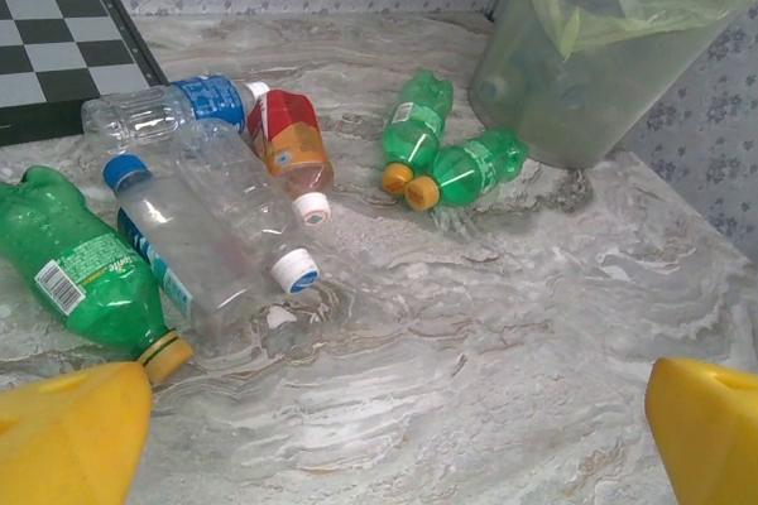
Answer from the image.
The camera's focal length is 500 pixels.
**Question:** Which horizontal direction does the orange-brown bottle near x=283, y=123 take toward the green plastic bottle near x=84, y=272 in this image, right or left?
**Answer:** Left.

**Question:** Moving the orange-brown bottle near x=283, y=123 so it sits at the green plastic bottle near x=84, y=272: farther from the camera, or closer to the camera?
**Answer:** Closer.

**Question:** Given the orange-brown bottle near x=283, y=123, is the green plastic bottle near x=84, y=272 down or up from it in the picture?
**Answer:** Down.

